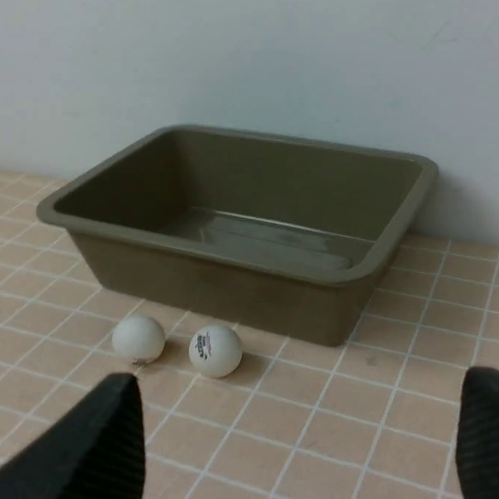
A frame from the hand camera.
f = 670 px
<question>The plain ball near [215, 352] width? (in cm)</question>
<answer>Edge to edge, the plain ball near [215, 352] spans 3.9 cm.</answer>
<question>Estimate the distance from the camera to the plain ball near [215, 352]. (in cm)</question>
<answer>Relative to the camera, the plain ball near [215, 352] sits at a depth of 48.9 cm.</answer>
